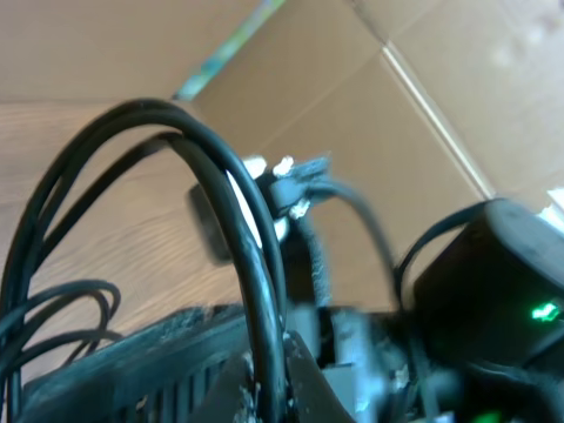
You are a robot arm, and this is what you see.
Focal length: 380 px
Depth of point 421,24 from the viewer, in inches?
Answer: 28.8 inches
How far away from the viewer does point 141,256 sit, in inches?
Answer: 24.0 inches
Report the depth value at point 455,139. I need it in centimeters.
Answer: 76.0 centimeters
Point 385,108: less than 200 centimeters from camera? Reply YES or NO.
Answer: YES
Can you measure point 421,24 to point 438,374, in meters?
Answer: 0.729 meters
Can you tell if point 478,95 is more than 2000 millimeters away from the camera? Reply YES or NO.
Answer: NO
